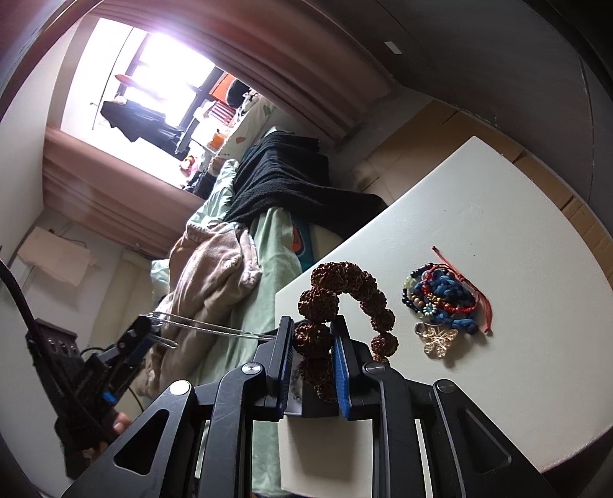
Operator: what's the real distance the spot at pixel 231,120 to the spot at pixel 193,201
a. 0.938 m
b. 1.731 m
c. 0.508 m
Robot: a
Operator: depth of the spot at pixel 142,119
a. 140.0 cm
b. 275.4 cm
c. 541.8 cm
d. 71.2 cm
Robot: a
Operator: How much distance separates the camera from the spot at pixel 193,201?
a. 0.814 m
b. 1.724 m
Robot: b
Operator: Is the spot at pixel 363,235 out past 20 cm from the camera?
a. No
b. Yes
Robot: b
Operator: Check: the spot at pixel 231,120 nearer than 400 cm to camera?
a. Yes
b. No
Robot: a
